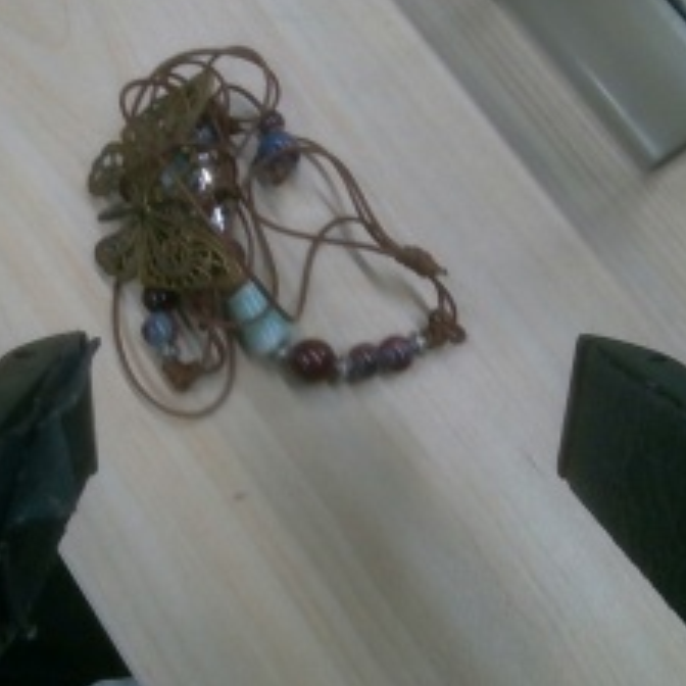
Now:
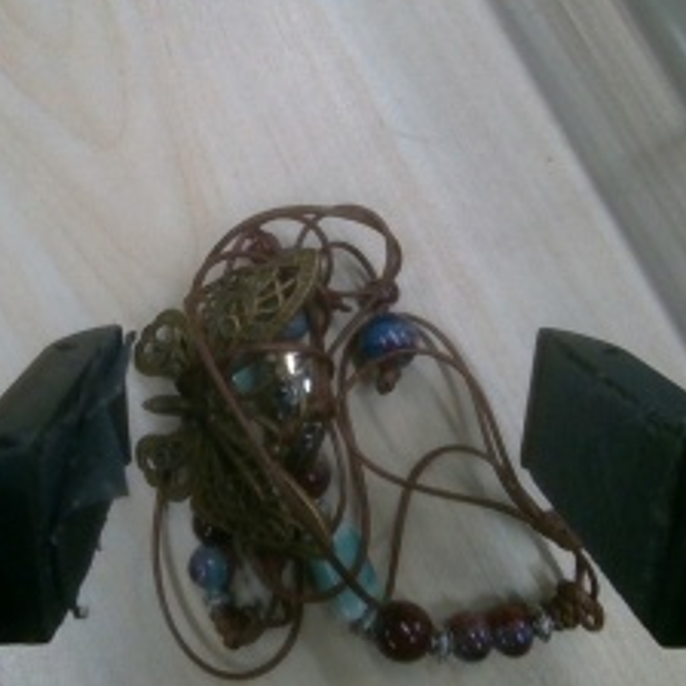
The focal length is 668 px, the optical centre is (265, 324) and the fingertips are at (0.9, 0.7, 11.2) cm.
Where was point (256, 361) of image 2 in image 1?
[175, 155]
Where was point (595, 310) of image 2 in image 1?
[436, 124]
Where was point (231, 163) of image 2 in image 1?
[149, 46]
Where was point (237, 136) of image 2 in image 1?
[152, 27]
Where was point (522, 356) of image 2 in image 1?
[383, 160]
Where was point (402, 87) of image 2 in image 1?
out of view
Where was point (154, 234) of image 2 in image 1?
[96, 102]
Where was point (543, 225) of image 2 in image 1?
[389, 69]
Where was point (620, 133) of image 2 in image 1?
[439, 1]
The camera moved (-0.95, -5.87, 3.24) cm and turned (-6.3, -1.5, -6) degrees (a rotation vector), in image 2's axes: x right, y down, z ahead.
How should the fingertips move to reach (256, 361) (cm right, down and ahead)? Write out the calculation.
Same point in image 1: (175, 155)
Lens distortion: small
With the camera's turn undone = (175, 155) rotated by (6.3, 1.5, 6) degrees = (213, 67)
Disparity in y = 67 - 361 = -294 px
Pixels from centre = 67 - 324 = -257 px
Depth = (focal length * move down - pixels from centre * move ahead) / disparity = (668 * (-5.87) - (-257) * 3.24) / (-294) = (-3921.16 - (-832.68)) / (-294) = -3088.48 / (-294) = 10.5 cm
Right of the camera = (x - centre x) * depth / focal length = (256 - 265) * 10.5 / 668 = -0.1 cm
Down from the camera = (y - centre y) * depth / focal length = (361 - 324) * 10.5 / 668 = 0.6 cm
Offset = (right, down, depth) - fingertips = (-0.1, 0.6, 10.5) - (0.9, 0.7, 11.2) = (-1.0, -0.1, -0.7) cm
Between the fingers? yes
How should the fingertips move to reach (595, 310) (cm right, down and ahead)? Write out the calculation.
Same point in image 1: (436, 124)
Lens distortion: small
With the camera's turn undone = (436, 124) rotated by (6.3, 1.5, 6) degrees = (487, 60)
Disparity in y = 60 - 310 = -250 px
Pixels from centre = 60 - 324 = -264 px
Depth = (focal length * move down - pixels from centre * move ahead) / disparity = (668 * (-5.87) - (-264) * 3.24) / (-250) = (-3921.16 - (-855.36)) / (-250) = -3065.8 / (-250) = 12.3 cm
Right of the camera = (x - centre x) * depth / focal length = (595 - 265) * 12.3 / 668 = 6.1 cm
Down from the camera = (y - centre y) * depth / focal length = (310 - 324) * 12.3 / 668 = -0.3 cm
Offset = (right, down, depth) - fingertips = (6.1, -0.3, 12.3) - (0.9, 0.7, 11.2) = (5.2, -1.0, 1.1) cm
Between the fingers? no
